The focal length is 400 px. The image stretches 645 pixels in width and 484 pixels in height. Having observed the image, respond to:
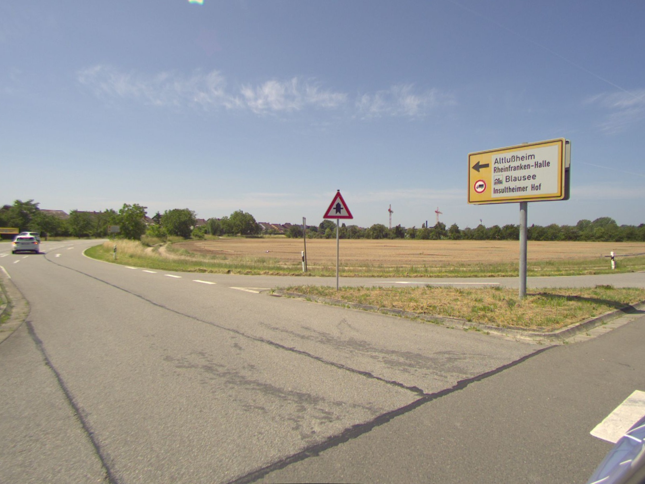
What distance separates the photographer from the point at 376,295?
996 centimetres

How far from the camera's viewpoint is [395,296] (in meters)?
9.79

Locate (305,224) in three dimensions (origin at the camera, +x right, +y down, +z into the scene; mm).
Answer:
(-818, -827, 19047)

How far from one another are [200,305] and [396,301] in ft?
14.7

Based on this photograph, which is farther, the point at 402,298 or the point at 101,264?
the point at 101,264

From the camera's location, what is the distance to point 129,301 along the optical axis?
9764 millimetres

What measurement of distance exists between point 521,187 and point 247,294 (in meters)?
7.41

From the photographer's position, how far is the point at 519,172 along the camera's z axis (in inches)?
365

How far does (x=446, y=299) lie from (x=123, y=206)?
6597 cm

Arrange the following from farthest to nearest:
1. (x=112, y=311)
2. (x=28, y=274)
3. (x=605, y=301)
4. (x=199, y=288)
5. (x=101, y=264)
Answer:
(x=101, y=264), (x=28, y=274), (x=199, y=288), (x=605, y=301), (x=112, y=311)

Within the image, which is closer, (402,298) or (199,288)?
(402,298)

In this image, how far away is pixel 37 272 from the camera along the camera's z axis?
17.2 meters

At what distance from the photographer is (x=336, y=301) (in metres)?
9.78

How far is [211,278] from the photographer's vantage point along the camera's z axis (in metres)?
16.3

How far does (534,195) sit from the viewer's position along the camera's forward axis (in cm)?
1071

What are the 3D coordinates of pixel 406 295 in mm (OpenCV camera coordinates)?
(2071, 1281, 9909)

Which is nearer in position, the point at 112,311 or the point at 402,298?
the point at 112,311

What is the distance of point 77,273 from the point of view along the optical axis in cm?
1704

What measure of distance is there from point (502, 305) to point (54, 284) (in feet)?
43.6

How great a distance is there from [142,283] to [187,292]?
3305mm

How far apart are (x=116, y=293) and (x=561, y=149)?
38.2ft

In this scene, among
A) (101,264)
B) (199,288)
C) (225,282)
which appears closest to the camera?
(199,288)

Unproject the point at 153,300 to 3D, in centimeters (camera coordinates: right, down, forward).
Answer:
(-420, 140, 987)
